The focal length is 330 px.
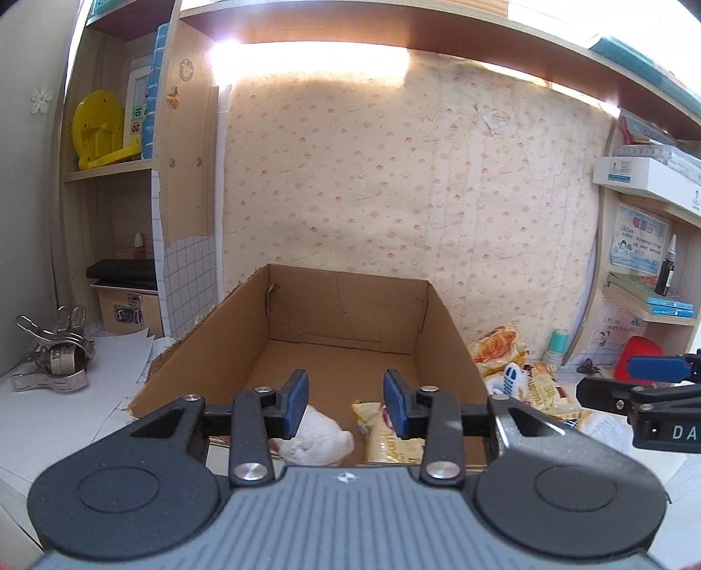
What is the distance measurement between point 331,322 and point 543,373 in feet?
0.964

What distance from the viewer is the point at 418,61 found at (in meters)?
0.334

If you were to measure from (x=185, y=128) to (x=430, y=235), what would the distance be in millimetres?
344

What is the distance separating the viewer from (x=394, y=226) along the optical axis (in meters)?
0.421

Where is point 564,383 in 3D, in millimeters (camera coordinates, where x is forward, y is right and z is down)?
(405, 332, 132)

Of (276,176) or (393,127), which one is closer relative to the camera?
(393,127)

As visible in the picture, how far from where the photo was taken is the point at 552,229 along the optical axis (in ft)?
1.288

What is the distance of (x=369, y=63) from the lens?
345 mm

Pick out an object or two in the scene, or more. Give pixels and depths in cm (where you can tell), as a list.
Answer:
- croissant packet [386,438]
- white glove [317,441]
- cardboard box [443,333]: 33.2 cm

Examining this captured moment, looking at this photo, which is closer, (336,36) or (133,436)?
(133,436)

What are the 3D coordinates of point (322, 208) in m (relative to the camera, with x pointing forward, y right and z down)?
(0.423, -0.031, -0.116)

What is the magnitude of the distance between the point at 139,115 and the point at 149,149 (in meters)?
0.153

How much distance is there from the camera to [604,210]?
0.354m

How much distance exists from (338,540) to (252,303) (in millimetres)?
352

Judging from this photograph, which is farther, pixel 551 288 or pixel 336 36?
pixel 551 288

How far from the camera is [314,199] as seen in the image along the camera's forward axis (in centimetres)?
42.0

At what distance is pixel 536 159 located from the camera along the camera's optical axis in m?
0.362

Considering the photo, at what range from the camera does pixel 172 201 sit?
334mm
